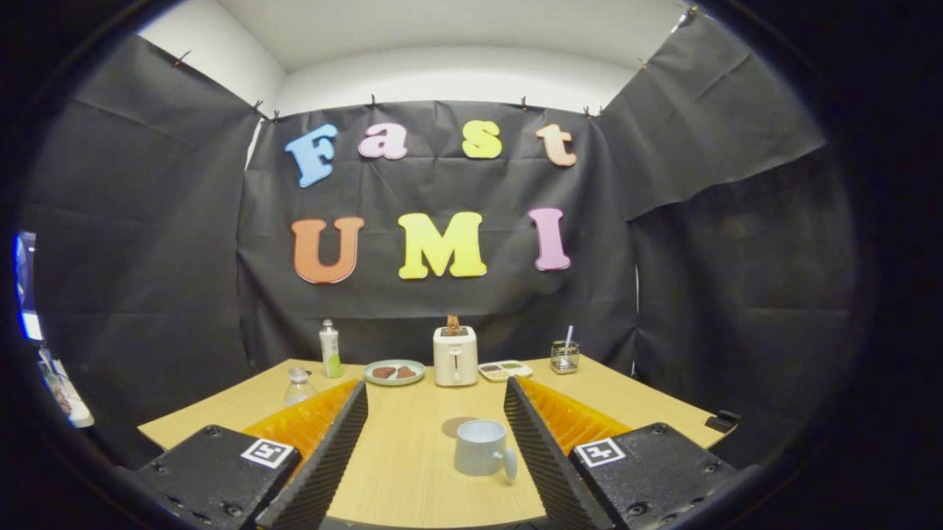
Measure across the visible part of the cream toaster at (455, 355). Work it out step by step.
Real span ≈ 12.0 cm
Opposite edges: (433, 357), (476, 355)
Apparent span = √((476 − 433)² + (357 − 355)²) = 43 px
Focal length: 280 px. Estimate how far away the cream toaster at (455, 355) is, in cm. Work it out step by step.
Distance = focal length × real span ÷ apparent span = 280 × 12.0 ÷ 43 = 78.1 cm
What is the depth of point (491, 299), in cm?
107.8
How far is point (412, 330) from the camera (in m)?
1.055
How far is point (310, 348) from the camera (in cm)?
101.6
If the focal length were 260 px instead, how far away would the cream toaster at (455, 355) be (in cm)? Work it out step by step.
Distance = focal length × real span ÷ apparent span = 260 × 12.0 ÷ 43 = 72.6 cm
